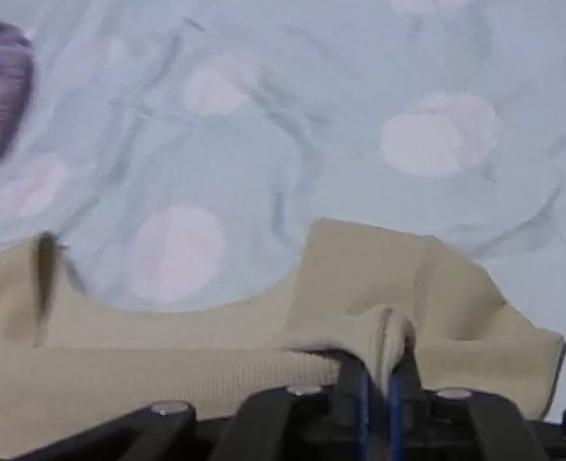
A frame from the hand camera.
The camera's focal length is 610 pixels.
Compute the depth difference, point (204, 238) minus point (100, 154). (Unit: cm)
-8.7

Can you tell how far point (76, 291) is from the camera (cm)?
39.6

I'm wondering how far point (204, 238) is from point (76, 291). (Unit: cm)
9.7

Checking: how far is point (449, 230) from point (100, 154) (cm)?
28.1

